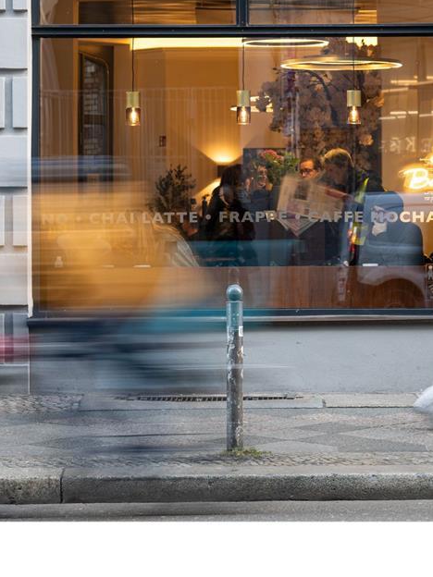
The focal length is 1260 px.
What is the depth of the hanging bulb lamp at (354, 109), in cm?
1155.5
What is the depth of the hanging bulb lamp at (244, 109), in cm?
1150.0
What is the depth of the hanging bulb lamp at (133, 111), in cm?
1143.0
